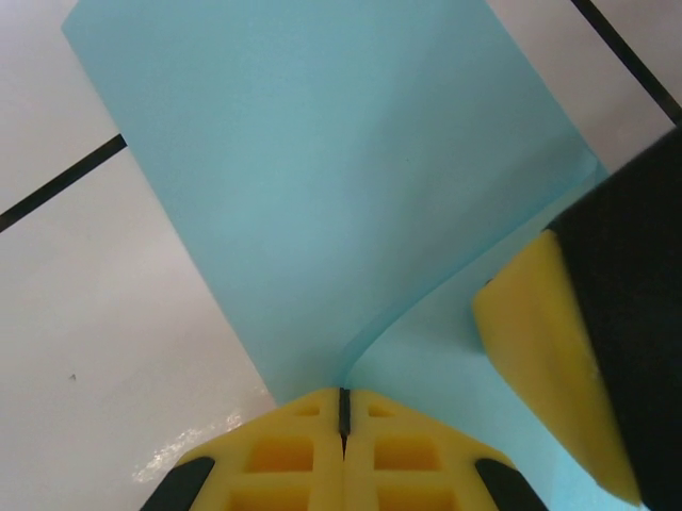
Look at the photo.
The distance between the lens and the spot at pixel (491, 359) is 3.5 inches.
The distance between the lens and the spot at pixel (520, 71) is 4.1 inches.
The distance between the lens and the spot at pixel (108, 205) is 4.1 inches.
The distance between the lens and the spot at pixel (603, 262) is 1.9 inches.
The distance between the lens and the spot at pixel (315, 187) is 4.0 inches.
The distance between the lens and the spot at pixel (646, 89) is 4.0 inches.
